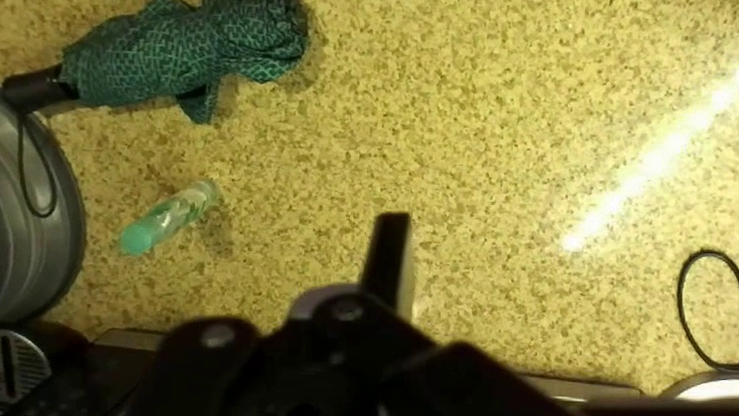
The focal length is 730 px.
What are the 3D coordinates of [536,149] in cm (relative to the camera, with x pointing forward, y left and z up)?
(60.4, -14.1, 4.9)

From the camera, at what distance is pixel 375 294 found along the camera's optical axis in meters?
0.125

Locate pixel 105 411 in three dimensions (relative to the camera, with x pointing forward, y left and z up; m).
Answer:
(0.625, 0.205, -0.161)

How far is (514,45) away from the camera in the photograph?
58.0 centimetres

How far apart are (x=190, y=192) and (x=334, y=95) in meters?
0.151

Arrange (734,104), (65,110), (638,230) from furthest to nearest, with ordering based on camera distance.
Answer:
1. (65,110)
2. (638,230)
3. (734,104)

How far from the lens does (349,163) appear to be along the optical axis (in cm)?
65.4

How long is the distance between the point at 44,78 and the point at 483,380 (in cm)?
65.4

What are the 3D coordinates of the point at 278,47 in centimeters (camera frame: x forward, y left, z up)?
(58.3, 7.0, 12.6)

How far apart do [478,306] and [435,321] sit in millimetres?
45

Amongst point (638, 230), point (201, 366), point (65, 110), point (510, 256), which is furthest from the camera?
point (65, 110)

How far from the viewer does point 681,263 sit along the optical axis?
1.975 ft

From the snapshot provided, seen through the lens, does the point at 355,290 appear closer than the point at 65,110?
Yes

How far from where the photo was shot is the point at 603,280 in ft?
2.054

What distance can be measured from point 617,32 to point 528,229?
0.606ft

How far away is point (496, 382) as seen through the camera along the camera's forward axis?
91mm

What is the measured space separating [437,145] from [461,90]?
53 millimetres

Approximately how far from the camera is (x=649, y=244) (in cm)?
60.4

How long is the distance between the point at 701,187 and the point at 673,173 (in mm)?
26

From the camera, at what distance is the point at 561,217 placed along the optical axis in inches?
24.32

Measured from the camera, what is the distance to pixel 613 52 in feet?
1.837

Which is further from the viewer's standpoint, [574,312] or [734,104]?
[574,312]

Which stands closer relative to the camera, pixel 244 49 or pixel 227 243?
pixel 244 49
